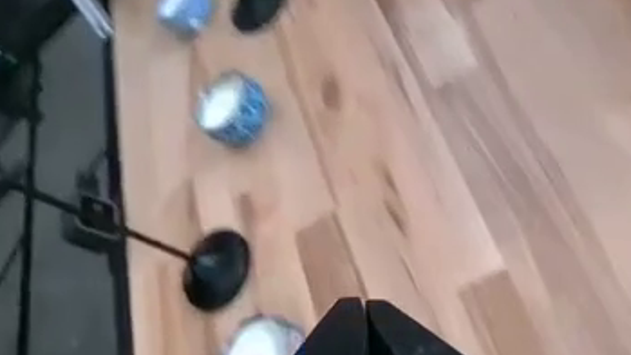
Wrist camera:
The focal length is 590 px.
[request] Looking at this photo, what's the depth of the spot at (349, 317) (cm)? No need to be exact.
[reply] 9
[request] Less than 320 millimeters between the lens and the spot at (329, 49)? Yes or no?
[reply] no
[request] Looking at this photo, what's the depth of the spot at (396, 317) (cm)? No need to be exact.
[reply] 9
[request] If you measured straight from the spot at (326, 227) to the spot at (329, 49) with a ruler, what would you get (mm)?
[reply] 164
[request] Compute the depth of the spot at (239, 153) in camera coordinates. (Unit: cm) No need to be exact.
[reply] 52
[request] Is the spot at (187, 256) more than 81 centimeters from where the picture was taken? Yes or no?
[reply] no
